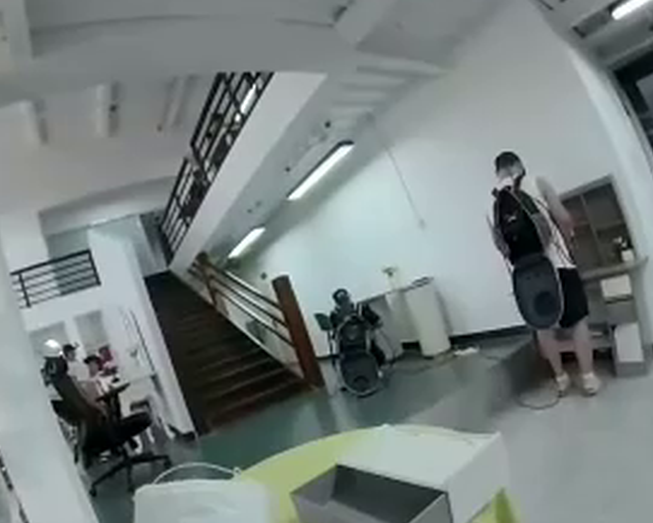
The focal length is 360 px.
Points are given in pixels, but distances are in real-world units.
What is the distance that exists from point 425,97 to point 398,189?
3.170 feet

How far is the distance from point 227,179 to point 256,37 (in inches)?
89.02

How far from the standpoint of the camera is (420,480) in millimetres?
455

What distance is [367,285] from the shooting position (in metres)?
4.72

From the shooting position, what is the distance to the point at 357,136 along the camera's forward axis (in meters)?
4.41

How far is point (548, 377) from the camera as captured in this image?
278.1 cm

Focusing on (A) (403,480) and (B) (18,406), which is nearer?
(A) (403,480)

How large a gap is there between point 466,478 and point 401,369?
126.98 inches

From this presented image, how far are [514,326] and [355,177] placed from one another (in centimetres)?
239.8

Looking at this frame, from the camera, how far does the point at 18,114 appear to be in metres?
5.28

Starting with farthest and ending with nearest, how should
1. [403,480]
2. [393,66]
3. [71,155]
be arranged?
[71,155]
[393,66]
[403,480]

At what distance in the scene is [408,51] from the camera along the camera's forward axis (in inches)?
120.70

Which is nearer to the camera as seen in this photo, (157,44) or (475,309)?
(157,44)

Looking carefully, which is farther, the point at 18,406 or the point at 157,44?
the point at 157,44

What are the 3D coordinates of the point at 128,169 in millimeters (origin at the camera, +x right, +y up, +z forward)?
(-4203, 2245, 7368)

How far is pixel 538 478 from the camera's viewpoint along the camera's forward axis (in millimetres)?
1558

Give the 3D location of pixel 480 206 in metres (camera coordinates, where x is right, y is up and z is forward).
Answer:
(1.411, 0.531, 3.478)

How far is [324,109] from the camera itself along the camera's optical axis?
3.30 metres

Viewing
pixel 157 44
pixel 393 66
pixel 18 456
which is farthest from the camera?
pixel 393 66

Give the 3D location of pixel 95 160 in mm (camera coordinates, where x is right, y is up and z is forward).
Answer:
(-4828, 2495, 6970)

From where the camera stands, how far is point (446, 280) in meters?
3.86

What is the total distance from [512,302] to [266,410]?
2.53 metres

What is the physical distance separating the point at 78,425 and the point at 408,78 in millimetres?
4329
